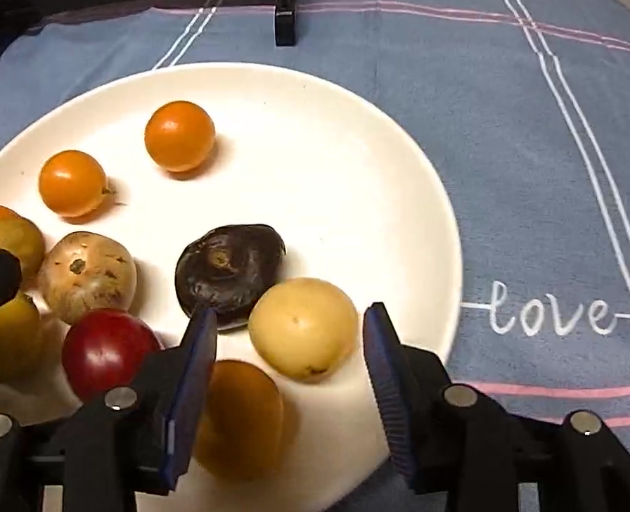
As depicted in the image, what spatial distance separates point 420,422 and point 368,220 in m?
0.136

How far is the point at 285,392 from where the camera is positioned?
15.8 centimetres

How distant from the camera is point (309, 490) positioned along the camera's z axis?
0.395 feet

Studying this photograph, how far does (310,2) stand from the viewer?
0.358 meters

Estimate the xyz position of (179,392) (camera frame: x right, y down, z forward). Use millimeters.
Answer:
(-27, 28, 82)

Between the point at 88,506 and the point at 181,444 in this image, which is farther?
the point at 181,444

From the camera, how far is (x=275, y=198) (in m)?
0.214

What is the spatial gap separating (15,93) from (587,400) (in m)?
0.444

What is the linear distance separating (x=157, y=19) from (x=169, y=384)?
0.394 metres

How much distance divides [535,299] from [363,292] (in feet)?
0.266

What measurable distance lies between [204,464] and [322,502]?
0.131ft

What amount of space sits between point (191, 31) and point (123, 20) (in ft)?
0.292

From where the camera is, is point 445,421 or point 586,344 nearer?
point 445,421

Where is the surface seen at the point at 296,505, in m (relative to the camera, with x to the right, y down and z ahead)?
(-0.005, 0.076, 0.115)

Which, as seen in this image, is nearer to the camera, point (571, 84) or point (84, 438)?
point (84, 438)

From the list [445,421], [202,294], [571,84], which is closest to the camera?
[445,421]

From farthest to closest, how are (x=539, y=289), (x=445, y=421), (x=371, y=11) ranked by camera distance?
(x=371, y=11) → (x=539, y=289) → (x=445, y=421)

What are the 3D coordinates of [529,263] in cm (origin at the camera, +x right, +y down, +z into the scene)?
(10.4, 0.6, 19.2)

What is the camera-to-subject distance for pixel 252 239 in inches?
6.74

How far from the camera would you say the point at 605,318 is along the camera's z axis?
0.557 ft

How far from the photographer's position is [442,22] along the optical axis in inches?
12.64

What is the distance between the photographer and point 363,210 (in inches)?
7.99

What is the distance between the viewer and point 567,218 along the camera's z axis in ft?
0.671
